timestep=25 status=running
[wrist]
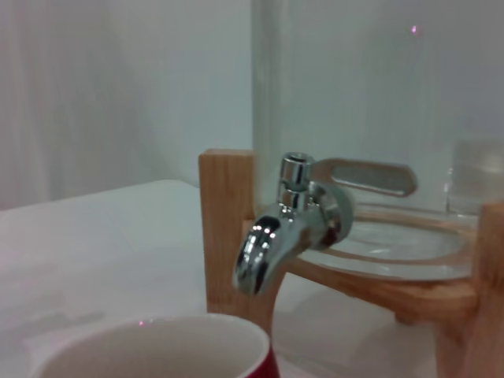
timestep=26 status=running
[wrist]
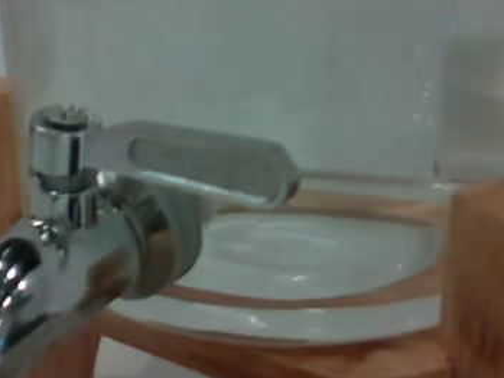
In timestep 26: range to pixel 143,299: 0.217 m.
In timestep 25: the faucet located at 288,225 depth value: 0.203 m.
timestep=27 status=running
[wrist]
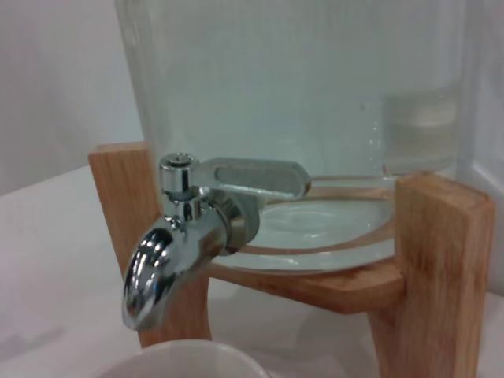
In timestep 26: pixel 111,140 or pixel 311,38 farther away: Pixel 311,38.
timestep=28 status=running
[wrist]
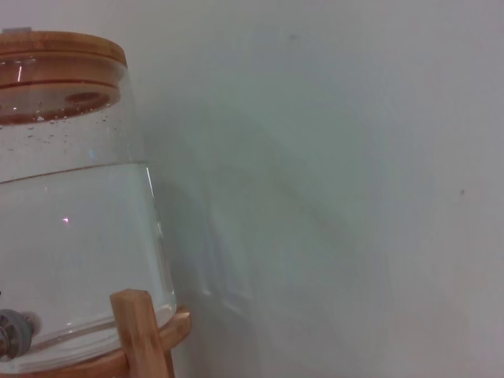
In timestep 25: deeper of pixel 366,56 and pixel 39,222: Pixel 39,222.
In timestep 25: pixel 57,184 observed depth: 0.966 m.
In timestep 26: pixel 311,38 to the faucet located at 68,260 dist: 0.070 m.
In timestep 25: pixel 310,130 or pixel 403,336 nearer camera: Pixel 310,130.
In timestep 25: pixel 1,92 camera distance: 0.889 m.
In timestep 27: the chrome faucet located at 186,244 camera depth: 0.173 m.
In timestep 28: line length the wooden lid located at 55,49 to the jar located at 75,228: 0.123 m.
